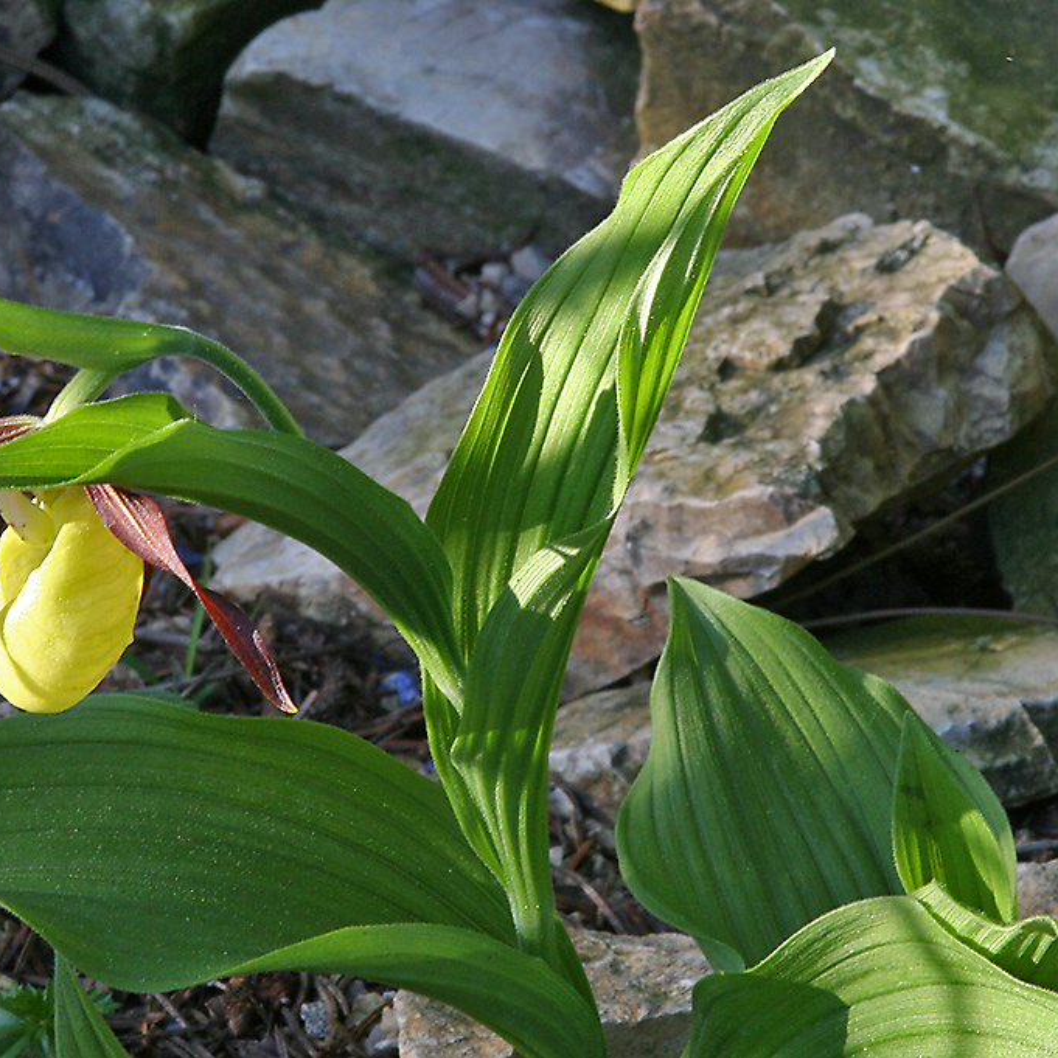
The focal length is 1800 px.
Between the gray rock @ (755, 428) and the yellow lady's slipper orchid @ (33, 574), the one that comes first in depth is the yellow lady's slipper orchid.
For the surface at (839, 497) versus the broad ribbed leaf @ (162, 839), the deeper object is the surface at (839, 497).
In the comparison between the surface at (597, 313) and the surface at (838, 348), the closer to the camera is the surface at (597, 313).
